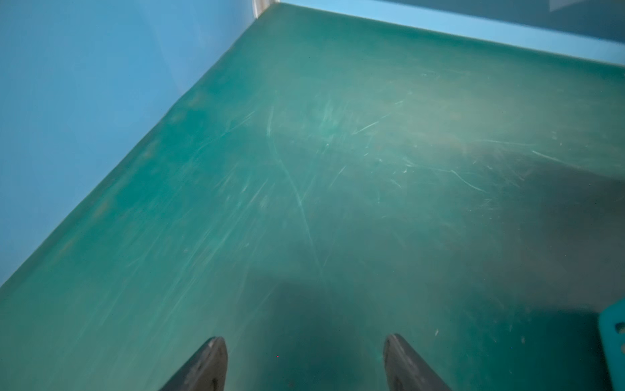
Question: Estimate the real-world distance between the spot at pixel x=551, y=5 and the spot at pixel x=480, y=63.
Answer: Approx. 0.095m

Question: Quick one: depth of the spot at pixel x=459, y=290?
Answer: Approx. 0.152m

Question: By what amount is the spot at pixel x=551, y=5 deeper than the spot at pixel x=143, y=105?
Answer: Approx. 0.037m

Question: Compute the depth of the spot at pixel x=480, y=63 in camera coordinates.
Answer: Approx. 0.285m

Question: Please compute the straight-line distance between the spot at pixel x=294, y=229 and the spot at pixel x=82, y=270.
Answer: Approx. 0.156m

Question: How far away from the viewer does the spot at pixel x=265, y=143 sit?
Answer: Approx. 0.218m

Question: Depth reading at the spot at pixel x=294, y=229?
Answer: Approx. 0.173m

